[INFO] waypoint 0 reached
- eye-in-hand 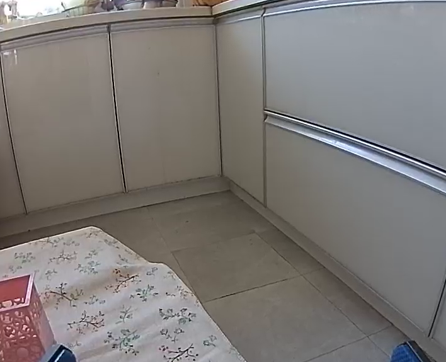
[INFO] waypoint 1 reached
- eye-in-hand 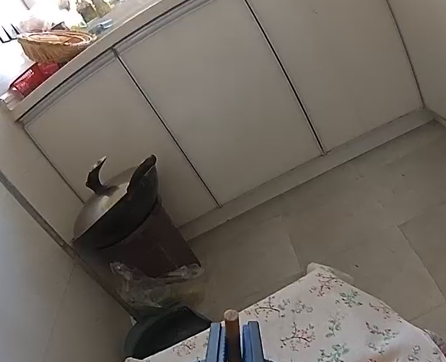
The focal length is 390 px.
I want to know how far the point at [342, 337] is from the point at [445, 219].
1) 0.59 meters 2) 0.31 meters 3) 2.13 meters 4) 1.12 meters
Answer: 1
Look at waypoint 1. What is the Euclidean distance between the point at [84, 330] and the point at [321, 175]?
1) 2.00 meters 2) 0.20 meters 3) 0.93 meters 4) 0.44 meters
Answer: 3
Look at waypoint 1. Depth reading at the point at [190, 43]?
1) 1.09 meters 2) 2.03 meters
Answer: 1
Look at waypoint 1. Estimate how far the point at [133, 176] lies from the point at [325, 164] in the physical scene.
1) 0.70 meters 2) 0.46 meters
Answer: 1
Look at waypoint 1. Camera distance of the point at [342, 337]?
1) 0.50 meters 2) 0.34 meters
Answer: 1
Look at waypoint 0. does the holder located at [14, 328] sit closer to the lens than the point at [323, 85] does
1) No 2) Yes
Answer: 2
